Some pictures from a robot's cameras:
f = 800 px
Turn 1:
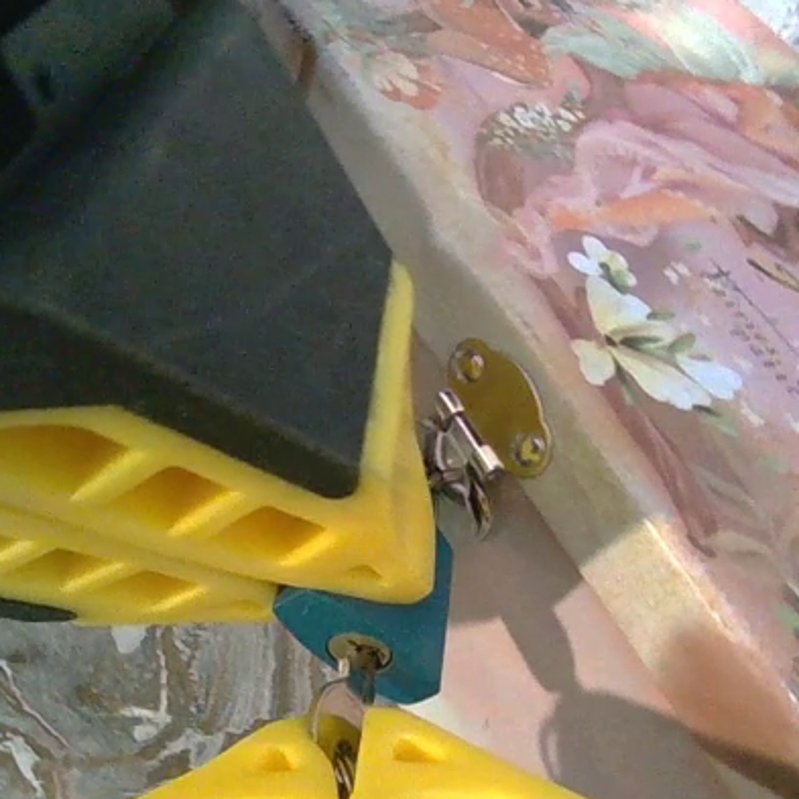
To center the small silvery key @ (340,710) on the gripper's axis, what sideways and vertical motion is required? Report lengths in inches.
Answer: Left: 0.0 inches and up: 0.3 inches
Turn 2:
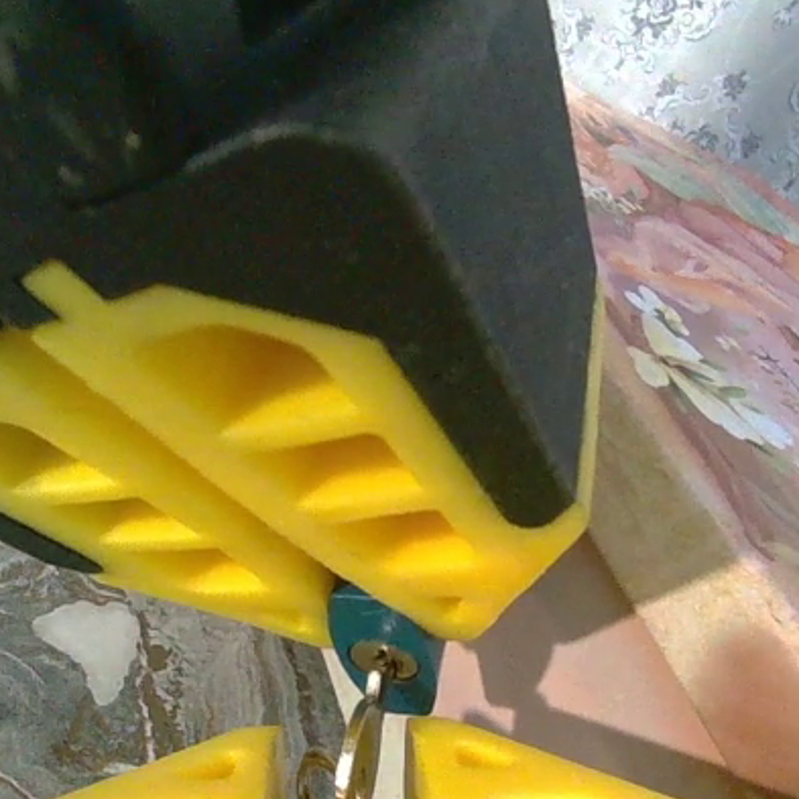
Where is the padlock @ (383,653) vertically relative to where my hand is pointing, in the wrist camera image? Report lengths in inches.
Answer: Up: 0.7 inches
